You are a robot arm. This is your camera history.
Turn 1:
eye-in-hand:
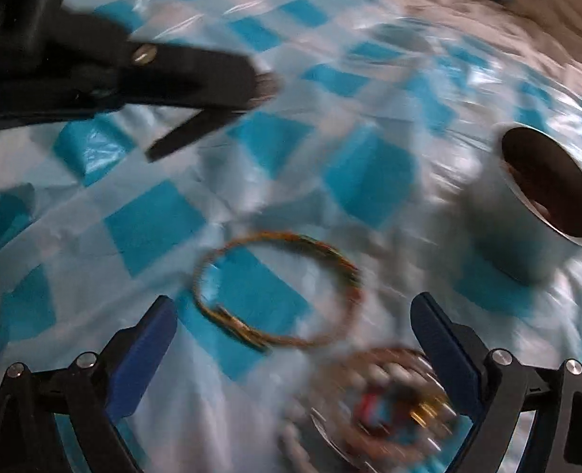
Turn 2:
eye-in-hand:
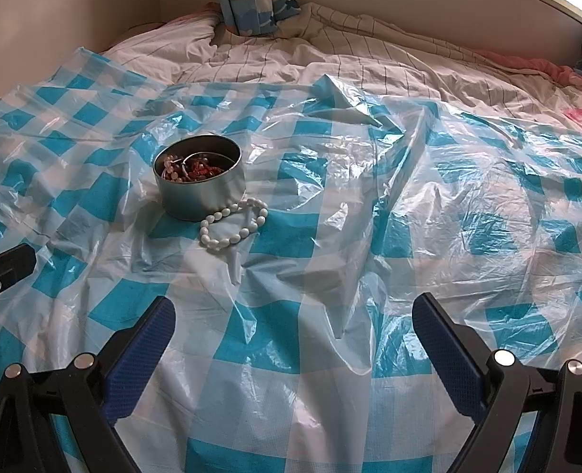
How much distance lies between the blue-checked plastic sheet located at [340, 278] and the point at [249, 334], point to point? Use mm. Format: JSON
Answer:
{"result_mm": 76}
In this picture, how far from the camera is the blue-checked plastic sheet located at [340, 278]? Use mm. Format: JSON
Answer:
{"result_mm": 208}
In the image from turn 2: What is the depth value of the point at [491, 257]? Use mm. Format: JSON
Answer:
{"result_mm": 220}
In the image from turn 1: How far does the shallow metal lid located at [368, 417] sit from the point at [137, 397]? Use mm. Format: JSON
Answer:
{"result_mm": 92}
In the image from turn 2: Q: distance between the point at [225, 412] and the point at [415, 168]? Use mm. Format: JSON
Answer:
{"result_mm": 321}
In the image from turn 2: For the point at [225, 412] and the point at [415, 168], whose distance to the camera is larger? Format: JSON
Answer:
{"result": "point at [415, 168]"}
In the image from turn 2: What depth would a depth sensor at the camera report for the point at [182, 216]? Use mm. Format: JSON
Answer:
{"result_mm": 285}
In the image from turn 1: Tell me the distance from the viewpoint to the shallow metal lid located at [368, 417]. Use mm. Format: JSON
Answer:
{"result_mm": 106}
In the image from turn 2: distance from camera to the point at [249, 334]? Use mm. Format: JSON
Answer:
{"result_mm": 194}
